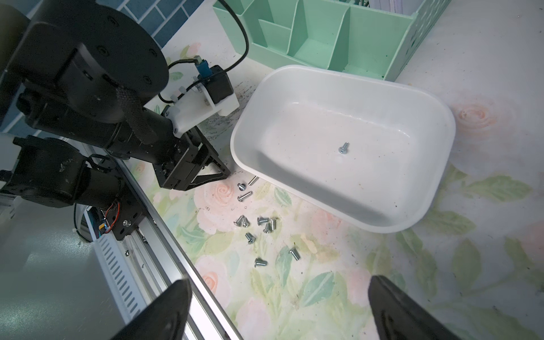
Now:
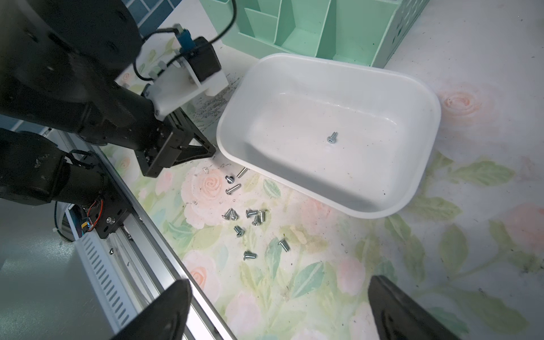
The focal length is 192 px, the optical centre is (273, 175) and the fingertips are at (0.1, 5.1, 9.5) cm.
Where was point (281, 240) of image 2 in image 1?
[291, 248]
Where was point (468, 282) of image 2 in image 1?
[481, 299]
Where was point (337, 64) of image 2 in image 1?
[349, 77]
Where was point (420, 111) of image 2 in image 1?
[434, 125]
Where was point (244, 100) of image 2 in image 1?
[256, 110]
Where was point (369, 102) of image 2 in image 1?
[381, 114]
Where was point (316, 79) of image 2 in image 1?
[328, 90]
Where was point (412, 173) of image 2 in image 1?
[425, 188]
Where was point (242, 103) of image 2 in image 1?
[255, 113]
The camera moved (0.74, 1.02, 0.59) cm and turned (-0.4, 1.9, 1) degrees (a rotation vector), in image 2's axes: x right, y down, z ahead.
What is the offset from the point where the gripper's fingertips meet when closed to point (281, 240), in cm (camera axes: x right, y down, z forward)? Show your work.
In image 1: (291, 248)
Lens distortion: small
With the camera's turn undone = (291, 248) rotated by (0.4, -1.9, -1) degrees = (286, 246)
Parallax in y = 246 - 240 = 6 px, too small to triangulate
Estimated depth ≈ 26.0 cm
Right of the camera ≈ 1.1 cm
Down from the camera ≈ 8.2 cm
Offset = (right, down, depth) - fingertips = (1.1, 8.2, 26.0) - (0.1, 5.1, 9.5) = (1.0, 3.1, 16.5) cm
If I closed now, would that point be between the fingertips? no
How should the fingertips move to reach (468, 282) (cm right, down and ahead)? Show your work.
In image 1: (481, 299)
Lens distortion: small
With the camera's turn undone = (481, 299) rotated by (0.4, -1.9, -1) degrees = (469, 289)
Parallax in y = 289 - 282 = 7 px, too small to triangulate
Estimated depth ≈ 20.1 cm
Right of the camera ≈ 20.6 cm
Down from the camera ≈ 10.5 cm
Offset = (right, down, depth) - fingertips = (20.6, 10.5, 20.1) - (0.1, 5.1, 9.5) = (20.5, 5.4, 10.6) cm
If I closed now, would that point be between the fingertips? no
